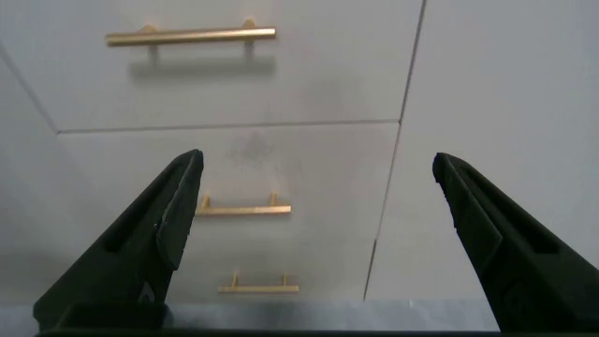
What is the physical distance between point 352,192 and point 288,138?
13.5 cm

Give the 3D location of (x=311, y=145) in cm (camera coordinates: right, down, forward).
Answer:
(1.8, -2.8, 38.3)

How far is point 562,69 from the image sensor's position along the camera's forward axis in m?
0.325

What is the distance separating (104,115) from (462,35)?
0.388 m

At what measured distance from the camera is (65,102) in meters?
0.329

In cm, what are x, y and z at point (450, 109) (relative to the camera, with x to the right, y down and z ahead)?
(18.0, -6.8, 35.6)

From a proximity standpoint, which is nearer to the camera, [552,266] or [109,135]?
[552,266]

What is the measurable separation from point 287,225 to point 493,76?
0.340 meters

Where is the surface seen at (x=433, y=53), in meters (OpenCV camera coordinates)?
(0.139, -0.116, 0.309)

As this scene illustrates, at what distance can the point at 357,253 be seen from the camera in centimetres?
55.8

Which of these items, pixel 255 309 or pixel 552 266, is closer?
pixel 552 266

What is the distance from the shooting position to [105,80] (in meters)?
0.314

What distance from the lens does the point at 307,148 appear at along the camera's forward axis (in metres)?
0.386

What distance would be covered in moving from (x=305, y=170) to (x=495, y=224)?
1.073 feet

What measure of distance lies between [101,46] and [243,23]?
5.45 inches

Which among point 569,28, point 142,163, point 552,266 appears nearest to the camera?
point 552,266

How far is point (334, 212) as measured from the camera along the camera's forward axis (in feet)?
1.559

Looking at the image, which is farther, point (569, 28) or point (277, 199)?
point (277, 199)

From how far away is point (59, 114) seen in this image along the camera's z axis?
33.9 cm

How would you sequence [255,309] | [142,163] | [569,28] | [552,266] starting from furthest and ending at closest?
[255,309]
[142,163]
[569,28]
[552,266]

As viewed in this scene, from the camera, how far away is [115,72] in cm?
30.8

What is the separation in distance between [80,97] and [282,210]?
0.892 ft

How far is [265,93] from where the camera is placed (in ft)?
1.091
